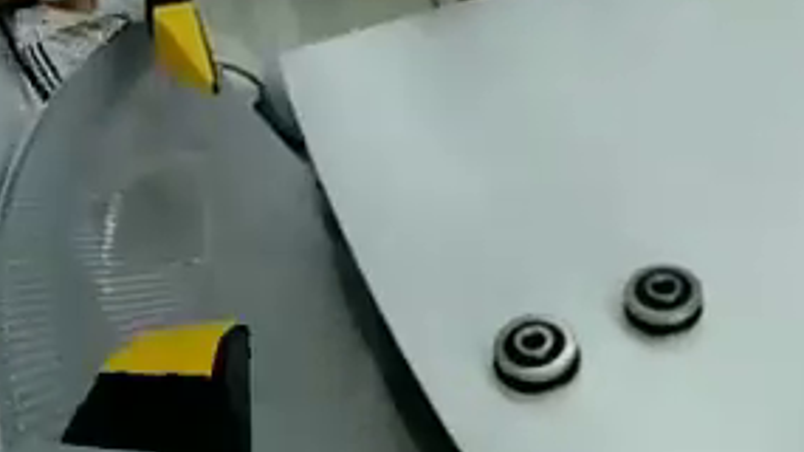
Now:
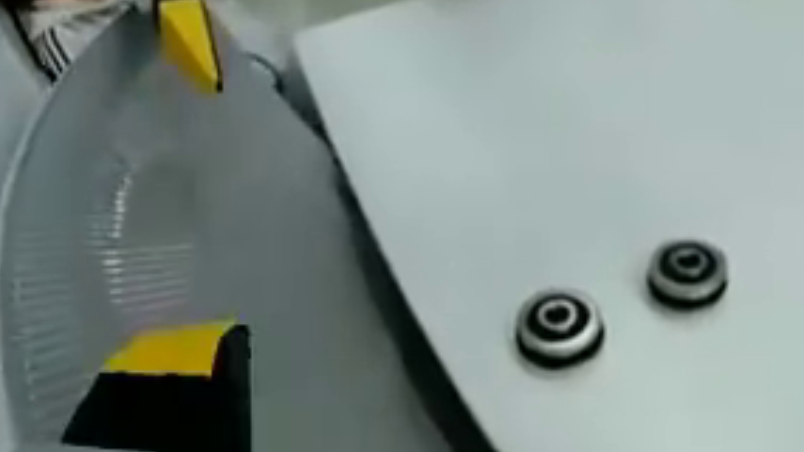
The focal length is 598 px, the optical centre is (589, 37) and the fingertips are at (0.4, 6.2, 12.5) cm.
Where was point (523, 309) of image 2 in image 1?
[500, 335]
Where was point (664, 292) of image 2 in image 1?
[640, 318]
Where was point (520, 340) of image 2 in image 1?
[497, 365]
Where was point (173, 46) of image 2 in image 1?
[168, 51]
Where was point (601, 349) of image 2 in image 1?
[578, 374]
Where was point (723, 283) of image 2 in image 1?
[699, 309]
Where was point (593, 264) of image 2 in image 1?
[571, 289]
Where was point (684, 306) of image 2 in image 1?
[660, 331]
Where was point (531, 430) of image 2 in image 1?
out of view
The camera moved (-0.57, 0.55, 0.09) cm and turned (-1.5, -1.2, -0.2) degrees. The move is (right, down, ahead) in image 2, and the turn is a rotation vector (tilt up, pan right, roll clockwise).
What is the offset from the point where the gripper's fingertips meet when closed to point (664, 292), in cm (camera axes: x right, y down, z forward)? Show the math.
In image 1: (640, 318)
Lens distortion: too large to triangulate
Depth ≈ 28.3 cm
Right of the camera ≈ 3.8 cm
Down from the camera ≈ 12.9 cm
From the fingertips = (right, down, depth) - fingertips = (3.8, 12.9, 28.3) - (0.4, 6.2, 12.5) = (3.4, 6.7, 15.8) cm
Would the fingertips close on that exact spot? no
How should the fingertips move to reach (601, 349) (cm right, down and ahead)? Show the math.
In image 1: (578, 374)
Lens distortion: too large to triangulate
Depth ≈ 26.8 cm
Right of the camera ≈ 0.6 cm
Down from the camera ≈ 15.5 cm
From the fingertips = (right, down, depth) - fingertips = (0.6, 15.5, 26.8) - (0.4, 6.2, 12.5) = (0.2, 9.3, 14.3) cm
Would the fingertips close on that exact spot? no
